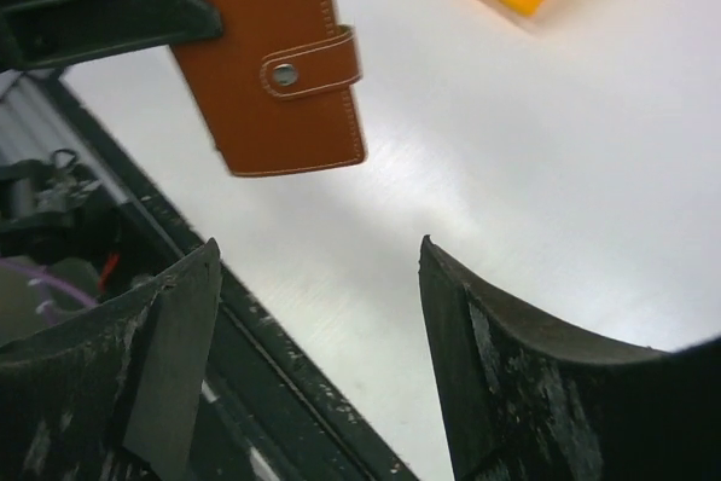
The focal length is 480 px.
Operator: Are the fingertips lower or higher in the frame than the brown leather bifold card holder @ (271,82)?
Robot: Lower
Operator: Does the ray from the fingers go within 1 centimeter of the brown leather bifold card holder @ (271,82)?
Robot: Nope
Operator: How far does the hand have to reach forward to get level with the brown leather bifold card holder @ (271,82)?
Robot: Roughly 3.4 inches
